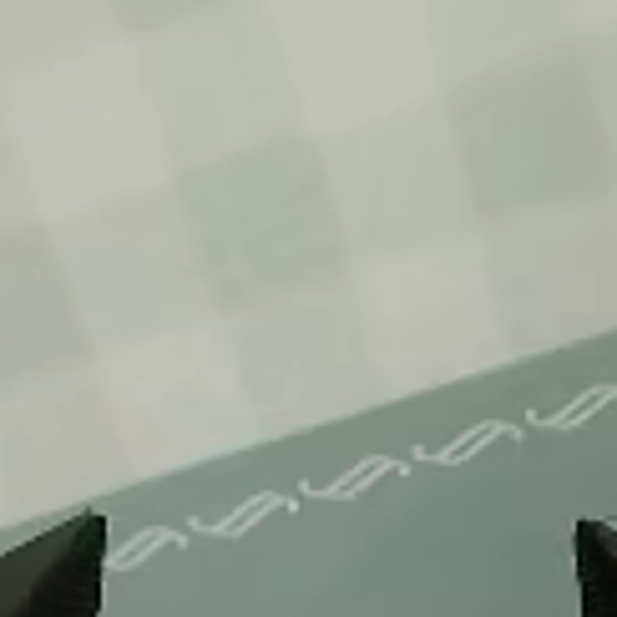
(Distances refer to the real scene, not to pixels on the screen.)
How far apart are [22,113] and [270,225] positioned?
0.076 metres

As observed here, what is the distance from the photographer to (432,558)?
368 millimetres

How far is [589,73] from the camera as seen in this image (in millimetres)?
342

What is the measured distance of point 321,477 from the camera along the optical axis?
14.37 inches

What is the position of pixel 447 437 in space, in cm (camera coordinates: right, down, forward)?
(4.2, 3.9, 36.2)

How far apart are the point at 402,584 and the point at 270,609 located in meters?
0.041

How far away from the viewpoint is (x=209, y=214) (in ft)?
1.155

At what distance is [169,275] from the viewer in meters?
0.355

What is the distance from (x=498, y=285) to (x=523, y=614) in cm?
10.3

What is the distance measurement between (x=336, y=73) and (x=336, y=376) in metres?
0.088

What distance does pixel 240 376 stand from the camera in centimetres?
36.0

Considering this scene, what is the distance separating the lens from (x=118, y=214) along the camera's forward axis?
35.2 centimetres

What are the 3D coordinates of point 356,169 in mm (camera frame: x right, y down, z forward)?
(14, -40, 349)

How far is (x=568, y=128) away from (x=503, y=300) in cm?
5.2

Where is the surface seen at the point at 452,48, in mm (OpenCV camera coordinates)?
(40, -73, 341)

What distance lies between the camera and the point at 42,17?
0.342m

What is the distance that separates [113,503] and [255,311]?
0.073 metres

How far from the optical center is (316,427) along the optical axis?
36.3cm
